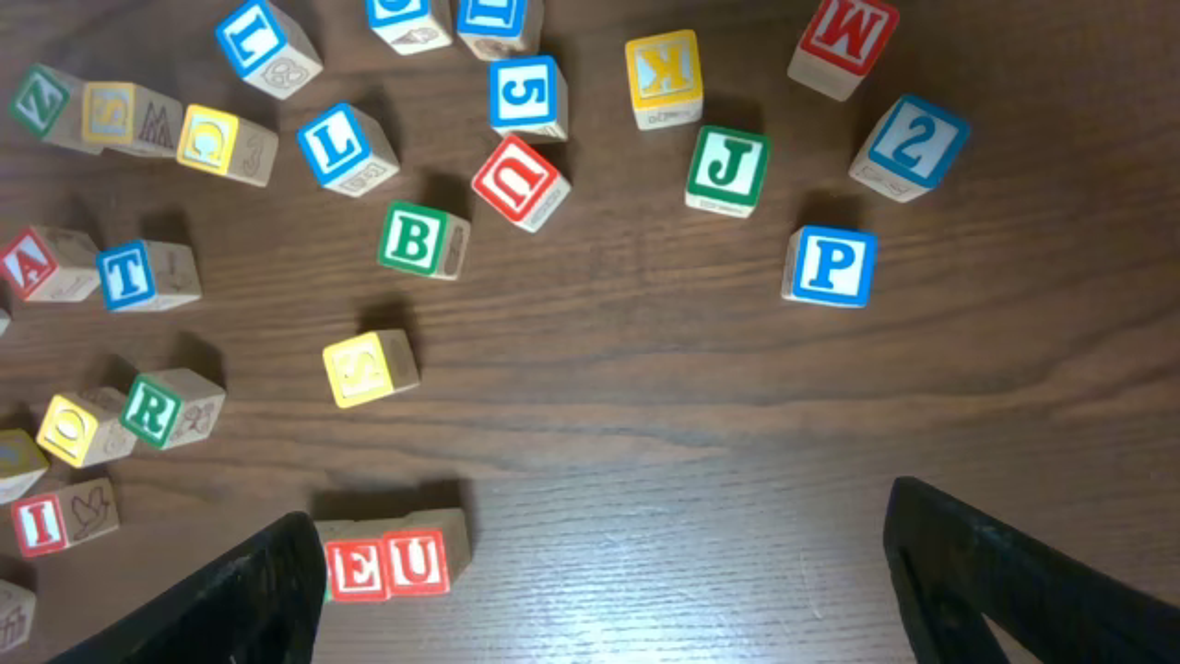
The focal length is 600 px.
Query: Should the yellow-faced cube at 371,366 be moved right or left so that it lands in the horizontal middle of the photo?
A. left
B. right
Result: B
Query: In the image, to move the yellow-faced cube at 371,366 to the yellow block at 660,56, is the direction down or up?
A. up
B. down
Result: A
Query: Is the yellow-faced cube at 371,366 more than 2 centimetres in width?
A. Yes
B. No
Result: A
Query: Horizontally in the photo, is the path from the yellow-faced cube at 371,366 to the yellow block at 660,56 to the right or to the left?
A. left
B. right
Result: B
